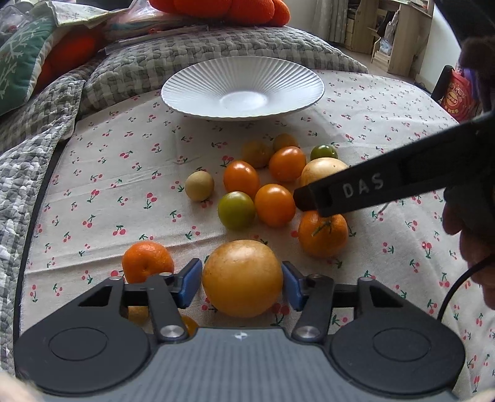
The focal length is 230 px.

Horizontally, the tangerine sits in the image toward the left.
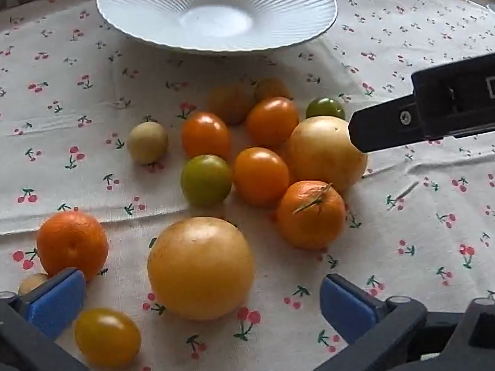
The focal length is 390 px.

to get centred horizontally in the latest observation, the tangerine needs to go right.
